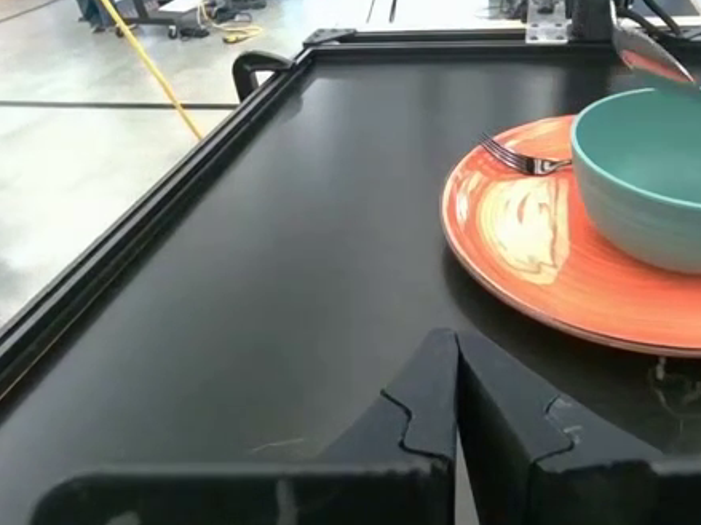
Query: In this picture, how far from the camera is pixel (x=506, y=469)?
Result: Roughly 0.067 metres
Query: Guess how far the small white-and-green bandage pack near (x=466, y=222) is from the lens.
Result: Not in the image
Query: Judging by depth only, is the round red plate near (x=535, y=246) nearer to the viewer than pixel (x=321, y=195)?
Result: Yep
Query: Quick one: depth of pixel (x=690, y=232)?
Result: Roughly 0.237 metres
